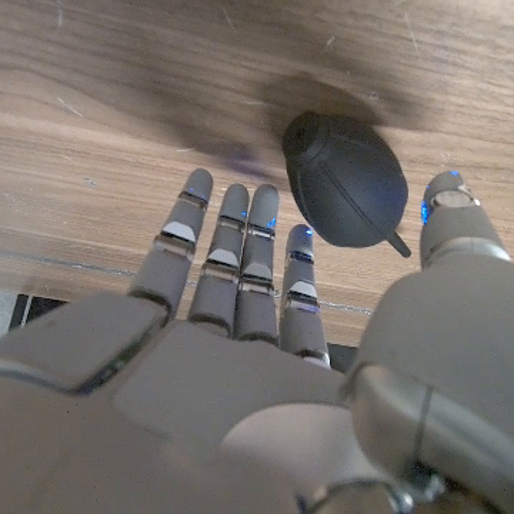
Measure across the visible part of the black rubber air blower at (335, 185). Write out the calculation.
True size ~ 5.3 cm
Edge pixels: (290, 187), (406, 182)
Apparent size = sqrt((406 - 290)**2 + (187 - 182)**2) = 116 px
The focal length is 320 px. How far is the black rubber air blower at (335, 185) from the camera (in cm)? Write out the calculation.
Distance = focal length * true size / apparent size = 320 * 5.3 / 116 = 14.6 cm
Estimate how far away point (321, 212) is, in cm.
14.4
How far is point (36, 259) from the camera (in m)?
0.418
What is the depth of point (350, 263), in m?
0.308
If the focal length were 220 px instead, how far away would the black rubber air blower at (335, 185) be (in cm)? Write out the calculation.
Distance = focal length * true size / apparent size = 220 * 5.3 / 116 = 10.1 cm
